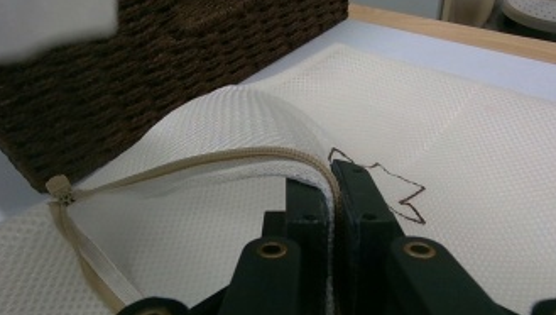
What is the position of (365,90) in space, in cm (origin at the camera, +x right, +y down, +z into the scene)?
(7.6, -5.8, 31.7)

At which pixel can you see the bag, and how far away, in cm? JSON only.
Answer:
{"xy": [484, 134], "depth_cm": 25.5}

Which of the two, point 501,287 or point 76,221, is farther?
point 76,221

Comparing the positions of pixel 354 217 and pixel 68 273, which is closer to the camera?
pixel 354 217

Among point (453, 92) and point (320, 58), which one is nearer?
point (453, 92)

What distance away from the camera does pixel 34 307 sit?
0.192 m

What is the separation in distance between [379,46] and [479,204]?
0.219 meters

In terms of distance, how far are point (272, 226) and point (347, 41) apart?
1.129 feet

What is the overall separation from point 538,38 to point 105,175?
1.813 m

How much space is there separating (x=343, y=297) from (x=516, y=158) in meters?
0.210

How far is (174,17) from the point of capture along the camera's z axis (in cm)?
28.4

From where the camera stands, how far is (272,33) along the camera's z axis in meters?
0.362

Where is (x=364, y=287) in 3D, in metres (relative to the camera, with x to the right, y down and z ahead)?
(0.018, 0.027, 0.076)

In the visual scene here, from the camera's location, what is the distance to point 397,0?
1420 millimetres

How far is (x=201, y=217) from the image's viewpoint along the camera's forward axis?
22.8 centimetres

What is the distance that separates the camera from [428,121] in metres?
0.274

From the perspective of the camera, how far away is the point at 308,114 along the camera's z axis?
29.9cm

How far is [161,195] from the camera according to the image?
244 mm
